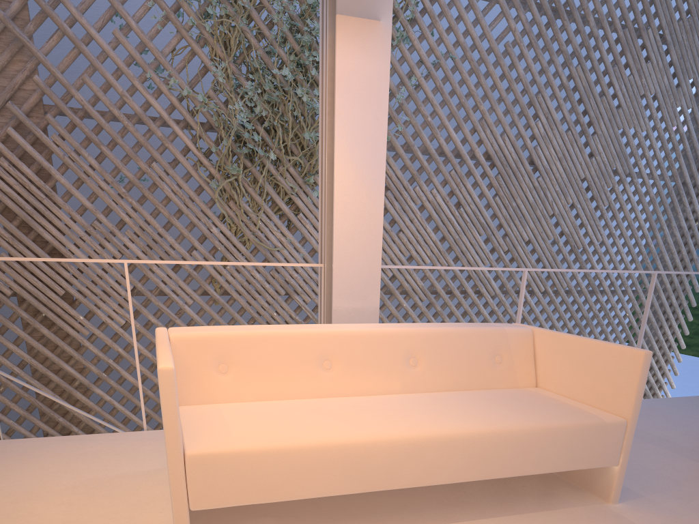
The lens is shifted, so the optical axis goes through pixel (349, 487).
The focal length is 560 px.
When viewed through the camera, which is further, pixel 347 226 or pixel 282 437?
pixel 347 226

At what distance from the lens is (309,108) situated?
2.81 m

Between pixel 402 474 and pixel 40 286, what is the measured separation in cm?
241

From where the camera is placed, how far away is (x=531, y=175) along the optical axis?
352 cm

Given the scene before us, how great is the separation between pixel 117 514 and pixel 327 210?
3.50 feet

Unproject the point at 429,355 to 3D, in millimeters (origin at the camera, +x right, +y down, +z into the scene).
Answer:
(200, -331, 1401)

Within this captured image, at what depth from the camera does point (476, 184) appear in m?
3.45

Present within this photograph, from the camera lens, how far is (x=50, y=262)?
265cm

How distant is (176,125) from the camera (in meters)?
2.66

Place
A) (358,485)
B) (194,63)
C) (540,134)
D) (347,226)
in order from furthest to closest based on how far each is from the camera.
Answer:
(194,63)
(540,134)
(347,226)
(358,485)

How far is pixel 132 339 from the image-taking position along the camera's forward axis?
291cm

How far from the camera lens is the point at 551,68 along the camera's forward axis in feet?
14.7

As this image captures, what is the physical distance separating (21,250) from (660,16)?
4008mm

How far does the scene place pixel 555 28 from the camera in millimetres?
3243

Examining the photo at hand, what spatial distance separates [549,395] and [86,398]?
2.43 metres

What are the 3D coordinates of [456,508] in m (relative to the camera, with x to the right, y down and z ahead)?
(0.24, 0.05, 1.25)

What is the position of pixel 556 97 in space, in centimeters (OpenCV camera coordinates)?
(126, -237, 341)

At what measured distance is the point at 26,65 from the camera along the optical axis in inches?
94.8

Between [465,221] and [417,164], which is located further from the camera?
[417,164]

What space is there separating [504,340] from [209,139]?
6.97 ft

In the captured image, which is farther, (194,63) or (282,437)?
(194,63)

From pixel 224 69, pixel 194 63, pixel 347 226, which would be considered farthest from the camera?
pixel 194 63

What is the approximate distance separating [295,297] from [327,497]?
221 centimetres
